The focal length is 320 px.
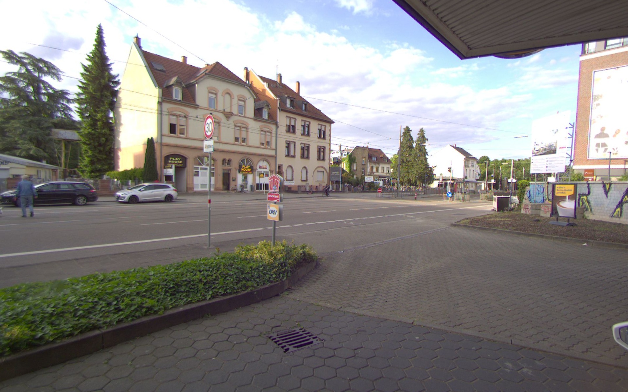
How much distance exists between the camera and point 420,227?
42.2 ft

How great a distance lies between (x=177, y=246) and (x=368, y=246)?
5.05m

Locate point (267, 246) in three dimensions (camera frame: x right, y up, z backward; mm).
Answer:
(-893, -851, -5875)

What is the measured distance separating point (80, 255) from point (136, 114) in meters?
32.9

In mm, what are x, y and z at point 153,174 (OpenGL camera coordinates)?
(-16165, 2301, -31973)

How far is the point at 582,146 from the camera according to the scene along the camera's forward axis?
32.5 m

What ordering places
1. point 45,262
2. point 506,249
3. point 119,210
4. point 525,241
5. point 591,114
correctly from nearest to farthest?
1. point 45,262
2. point 506,249
3. point 525,241
4. point 119,210
5. point 591,114

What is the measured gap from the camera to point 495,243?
29.5 ft

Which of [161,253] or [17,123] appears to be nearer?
[161,253]

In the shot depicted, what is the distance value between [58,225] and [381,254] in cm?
1080

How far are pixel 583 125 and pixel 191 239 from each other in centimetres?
3906

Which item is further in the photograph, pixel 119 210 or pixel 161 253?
pixel 119 210

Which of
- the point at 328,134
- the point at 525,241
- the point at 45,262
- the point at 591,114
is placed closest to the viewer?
the point at 45,262

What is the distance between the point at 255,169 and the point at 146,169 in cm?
1407

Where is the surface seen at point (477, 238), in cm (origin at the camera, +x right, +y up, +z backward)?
(494, -119, -992)

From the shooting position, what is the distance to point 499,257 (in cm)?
721

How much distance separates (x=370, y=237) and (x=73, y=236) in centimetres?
893

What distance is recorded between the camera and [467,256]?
764 centimetres

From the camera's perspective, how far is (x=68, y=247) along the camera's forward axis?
26.5ft

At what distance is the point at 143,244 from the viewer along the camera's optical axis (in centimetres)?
890

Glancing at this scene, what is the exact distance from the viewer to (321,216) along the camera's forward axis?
53.9ft

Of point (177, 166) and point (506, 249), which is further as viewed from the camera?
point (177, 166)

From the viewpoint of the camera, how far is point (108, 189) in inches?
1051
